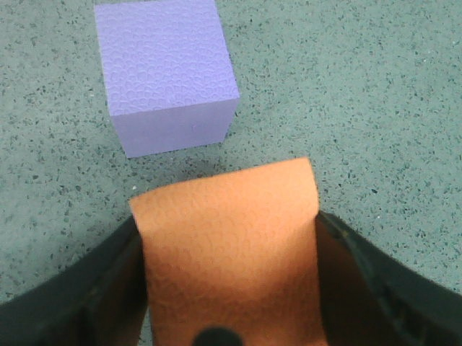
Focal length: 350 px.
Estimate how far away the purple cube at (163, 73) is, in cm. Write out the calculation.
Real span ≈ 5.9 cm
Edge pixels: (105, 82), (231, 64)
Span in the image = √((231 - 105)² + (82 - 64)²) = 127 px
Distance = focal length × real span / span in the image = 350 × 5.9 / 127 = 16.3 cm
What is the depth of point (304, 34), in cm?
25.9
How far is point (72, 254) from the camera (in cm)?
18.9
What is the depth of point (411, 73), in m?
0.26
